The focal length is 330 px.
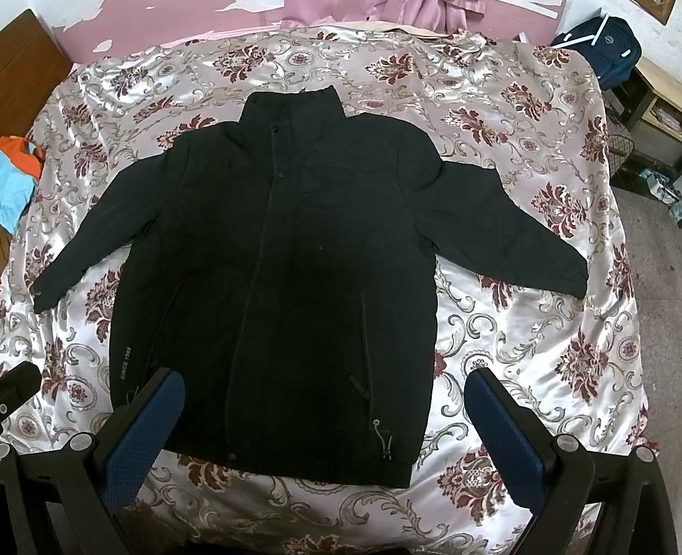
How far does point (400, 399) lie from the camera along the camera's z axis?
1.434 ft

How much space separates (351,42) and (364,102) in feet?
1.13

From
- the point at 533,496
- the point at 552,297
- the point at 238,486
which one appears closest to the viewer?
the point at 533,496

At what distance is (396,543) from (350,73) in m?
1.06

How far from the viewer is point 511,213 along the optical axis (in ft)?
1.94

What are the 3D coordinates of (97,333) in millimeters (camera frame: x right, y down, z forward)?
(-431, 101, 466)

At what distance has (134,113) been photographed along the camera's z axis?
2.618ft

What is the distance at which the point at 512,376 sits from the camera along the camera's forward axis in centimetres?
53.7

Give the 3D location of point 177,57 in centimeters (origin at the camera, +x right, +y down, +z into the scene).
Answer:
(-53.3, -73.6, 82.2)

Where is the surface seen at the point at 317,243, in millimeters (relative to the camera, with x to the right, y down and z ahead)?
(-38, -56, 538)

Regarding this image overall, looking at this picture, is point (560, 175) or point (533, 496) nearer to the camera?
point (533, 496)

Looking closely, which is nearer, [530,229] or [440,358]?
[440,358]

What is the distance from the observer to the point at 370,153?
58.2cm

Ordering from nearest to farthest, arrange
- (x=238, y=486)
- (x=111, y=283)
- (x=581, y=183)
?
(x=238, y=486) → (x=111, y=283) → (x=581, y=183)

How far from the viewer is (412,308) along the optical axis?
48.4 centimetres

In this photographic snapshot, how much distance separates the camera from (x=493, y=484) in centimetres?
42.3

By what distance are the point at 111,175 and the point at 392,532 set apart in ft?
3.04

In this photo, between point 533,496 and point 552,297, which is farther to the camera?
point 552,297

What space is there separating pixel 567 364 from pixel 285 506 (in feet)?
1.81

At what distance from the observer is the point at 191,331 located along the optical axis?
0.47 m

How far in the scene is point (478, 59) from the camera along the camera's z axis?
841mm

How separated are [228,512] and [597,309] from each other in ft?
2.80

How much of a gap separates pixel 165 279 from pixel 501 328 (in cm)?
59.9
